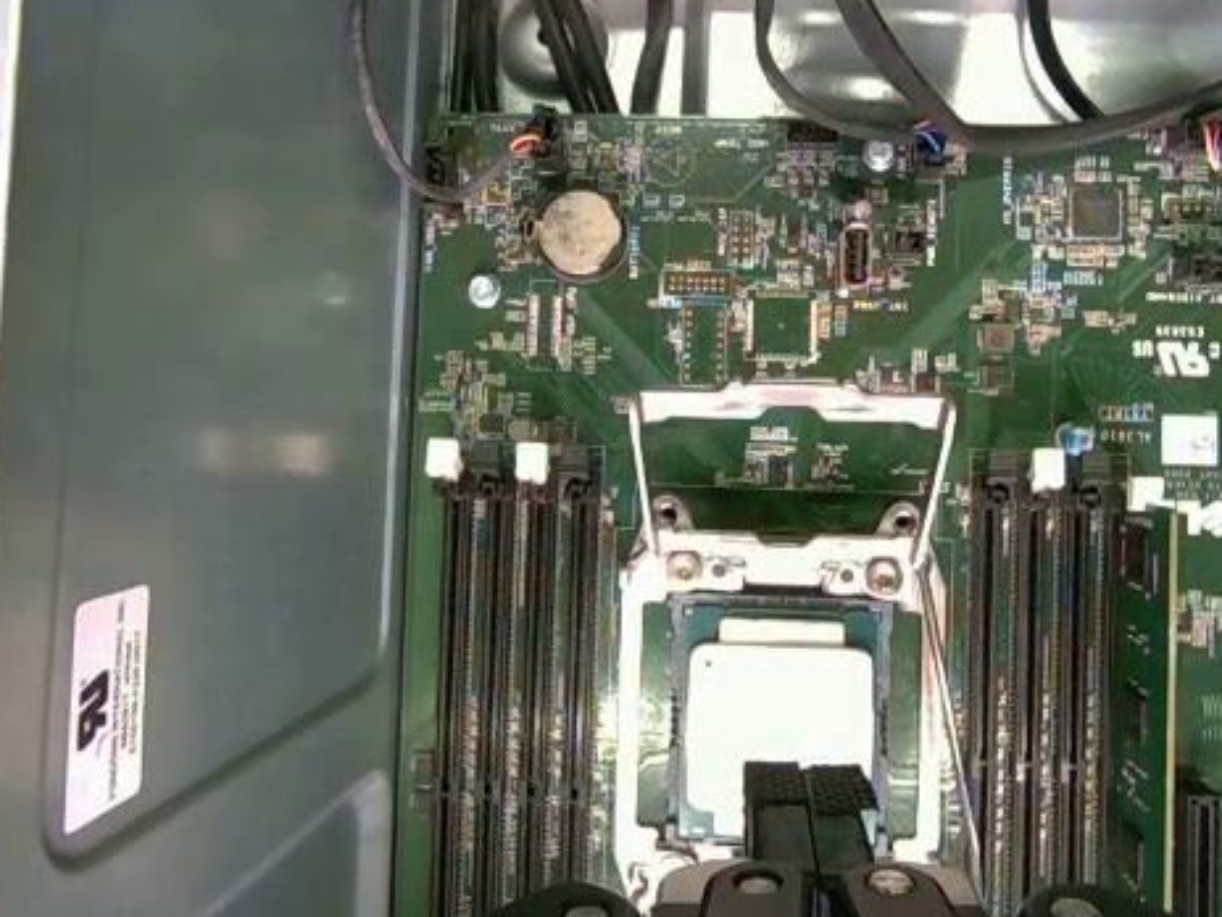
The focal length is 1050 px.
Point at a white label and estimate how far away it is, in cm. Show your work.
Position in the image: (111, 704)
Endpoints: (100, 817), (112, 593)
Size in the image = √((112 − 100)² + (817 − 593)²) = 224 px
Actual size ≈ 3.1 cm
Distance from the camera = focal length × actual size / size in the image = 1050 × 3.1 / 224 = 14.5 cm
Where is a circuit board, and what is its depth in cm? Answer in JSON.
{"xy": [751, 312], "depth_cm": 25.1}
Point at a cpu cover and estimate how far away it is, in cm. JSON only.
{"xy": [794, 396], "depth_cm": 24.6}
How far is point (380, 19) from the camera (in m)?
0.231
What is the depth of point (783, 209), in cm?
25.2
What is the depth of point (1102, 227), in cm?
24.7
